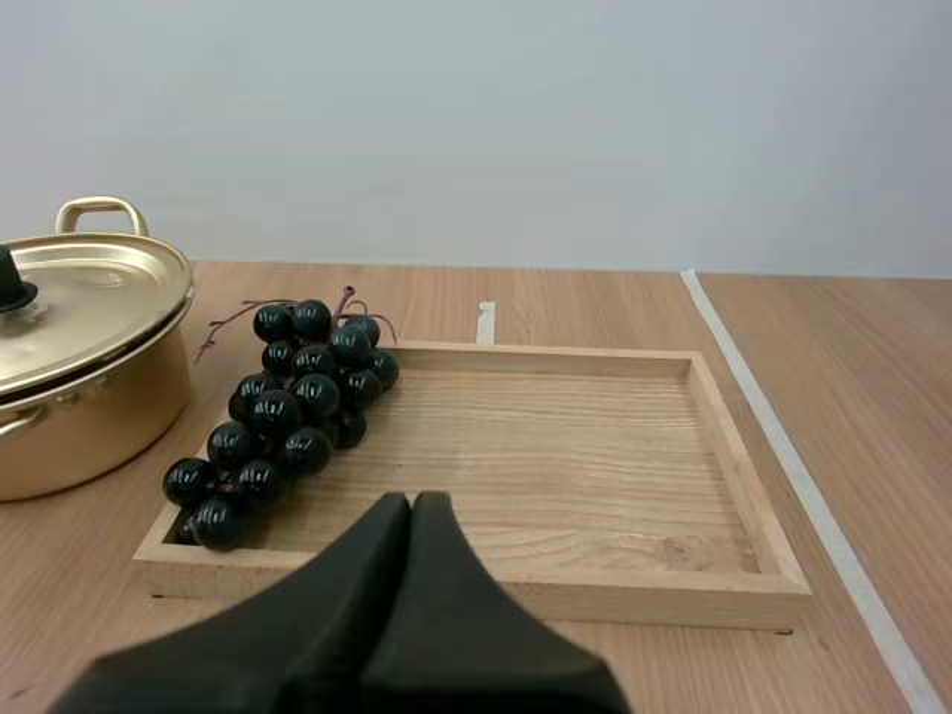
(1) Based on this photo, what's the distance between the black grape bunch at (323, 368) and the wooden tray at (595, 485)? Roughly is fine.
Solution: 140 millimetres
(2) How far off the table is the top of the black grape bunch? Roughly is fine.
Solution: 62 millimetres
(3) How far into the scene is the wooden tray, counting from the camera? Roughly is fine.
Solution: 275 millimetres
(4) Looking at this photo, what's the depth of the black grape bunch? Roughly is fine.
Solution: 270 millimetres
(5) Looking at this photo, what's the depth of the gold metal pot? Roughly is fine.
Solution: 248 millimetres
